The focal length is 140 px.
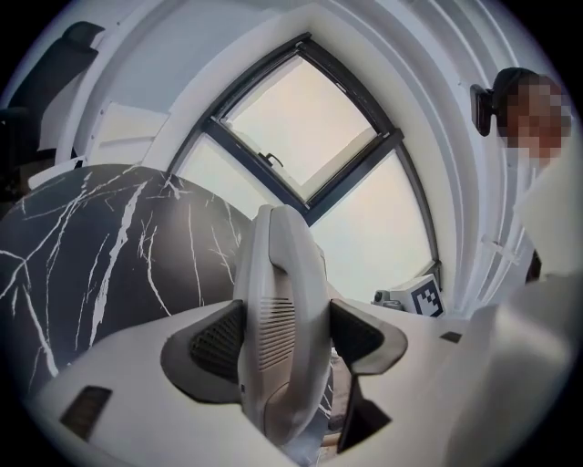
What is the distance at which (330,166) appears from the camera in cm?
84.9

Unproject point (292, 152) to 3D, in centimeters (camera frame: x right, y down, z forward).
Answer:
(2.2, -52.1, 80.8)

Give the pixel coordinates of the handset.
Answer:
[278, 301]

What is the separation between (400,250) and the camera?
115.7 cm

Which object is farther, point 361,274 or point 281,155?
point 361,274

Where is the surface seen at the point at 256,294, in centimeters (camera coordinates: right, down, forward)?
(-2.2, 4.1, 8.7)

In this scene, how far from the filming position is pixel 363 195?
0.925 meters

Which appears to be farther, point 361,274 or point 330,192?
point 361,274

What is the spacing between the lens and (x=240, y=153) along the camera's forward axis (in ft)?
2.424

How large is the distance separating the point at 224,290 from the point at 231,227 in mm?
247

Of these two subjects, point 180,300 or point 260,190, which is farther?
point 260,190

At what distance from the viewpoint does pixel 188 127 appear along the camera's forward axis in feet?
1.826

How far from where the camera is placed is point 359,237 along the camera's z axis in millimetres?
1060

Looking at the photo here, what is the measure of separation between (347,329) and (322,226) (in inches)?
38.05

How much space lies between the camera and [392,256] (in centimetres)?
117.7

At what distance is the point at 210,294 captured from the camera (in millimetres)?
229

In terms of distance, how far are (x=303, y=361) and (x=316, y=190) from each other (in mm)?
922

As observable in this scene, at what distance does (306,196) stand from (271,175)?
0.274 metres
